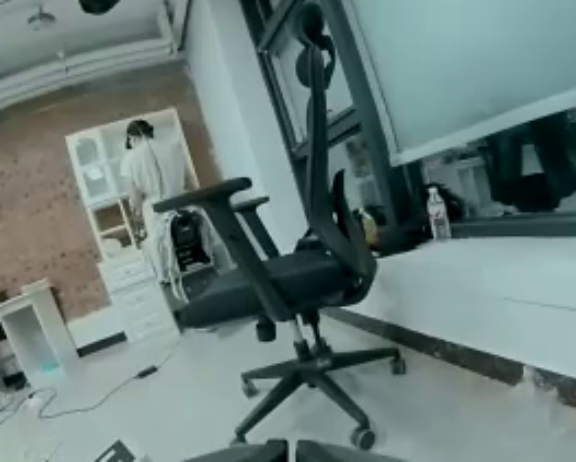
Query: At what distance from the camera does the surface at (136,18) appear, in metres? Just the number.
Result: 2.82
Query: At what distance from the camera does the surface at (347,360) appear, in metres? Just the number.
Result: 1.10
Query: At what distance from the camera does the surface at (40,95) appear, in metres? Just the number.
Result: 2.75
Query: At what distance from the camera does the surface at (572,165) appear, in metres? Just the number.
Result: 0.89
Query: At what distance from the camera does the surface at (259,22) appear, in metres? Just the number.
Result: 2.36
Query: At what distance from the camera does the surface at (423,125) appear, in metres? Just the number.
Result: 1.37
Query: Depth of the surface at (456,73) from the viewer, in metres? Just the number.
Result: 1.15
